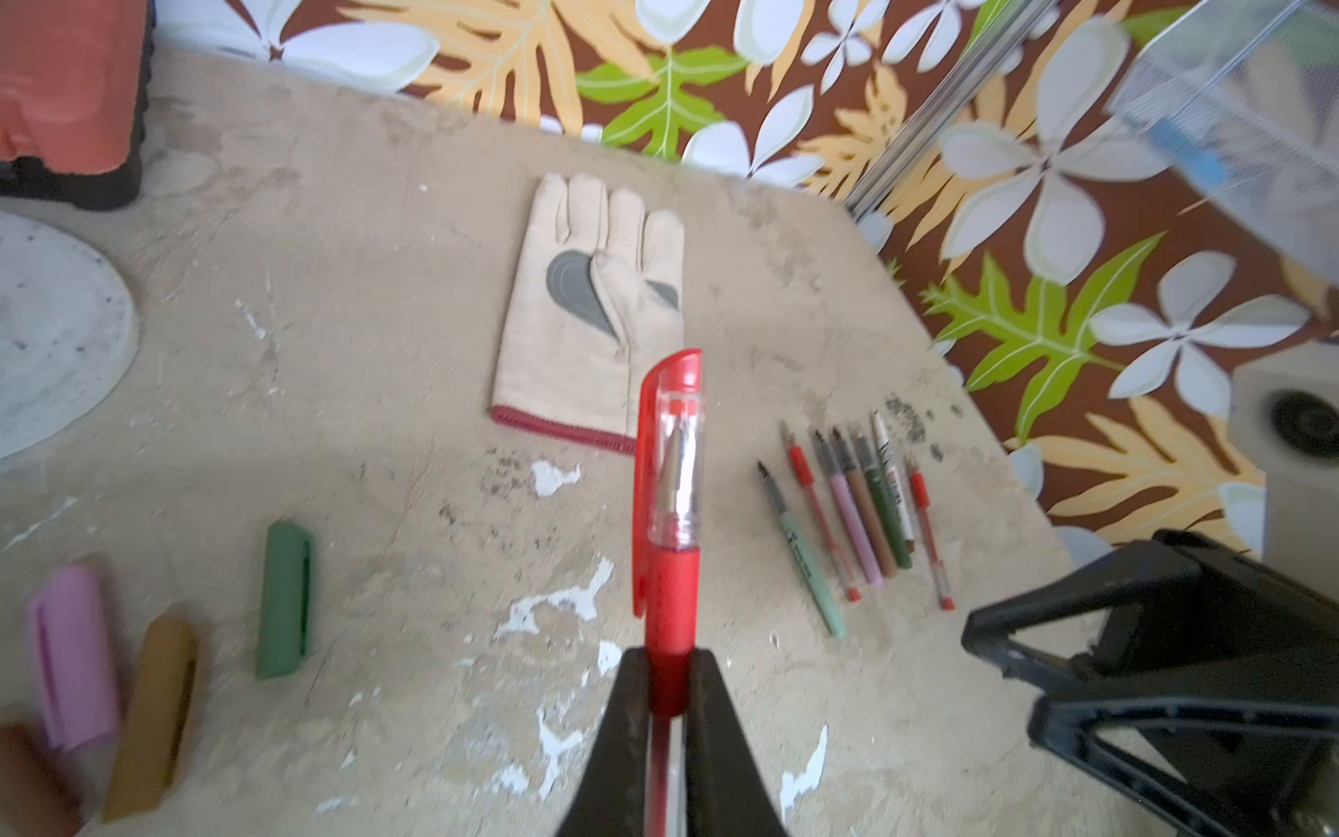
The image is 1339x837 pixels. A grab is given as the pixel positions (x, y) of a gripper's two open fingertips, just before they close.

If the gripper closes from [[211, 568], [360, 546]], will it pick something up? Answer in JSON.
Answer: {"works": true}

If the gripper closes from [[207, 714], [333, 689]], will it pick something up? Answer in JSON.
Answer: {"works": false, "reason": "slips"}

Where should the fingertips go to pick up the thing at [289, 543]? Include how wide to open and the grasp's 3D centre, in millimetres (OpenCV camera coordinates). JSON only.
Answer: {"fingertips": [[229, 606], [343, 588]], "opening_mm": 38, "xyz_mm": [-158, 72, 196]}

